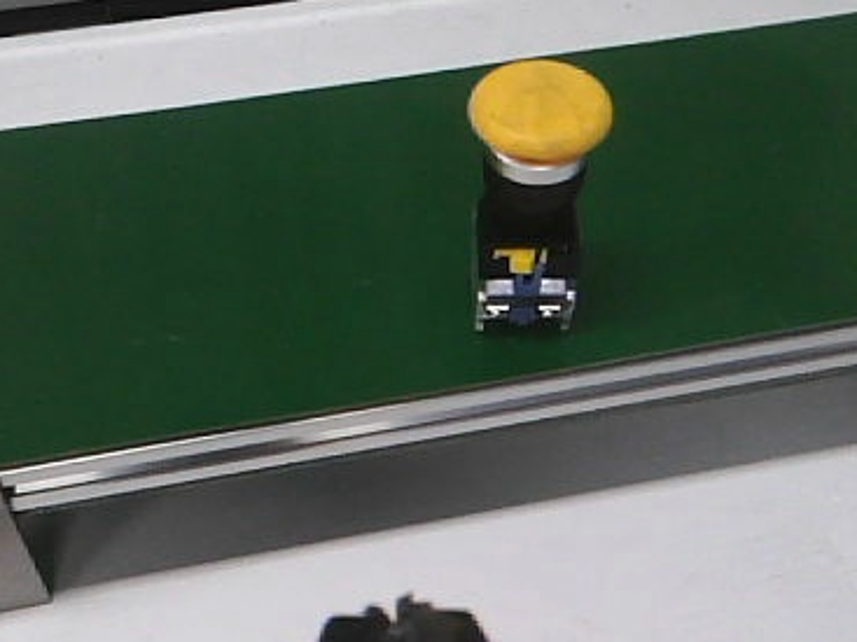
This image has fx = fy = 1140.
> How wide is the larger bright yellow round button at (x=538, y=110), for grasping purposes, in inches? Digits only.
1.5
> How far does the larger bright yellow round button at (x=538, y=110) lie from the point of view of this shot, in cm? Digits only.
30.9
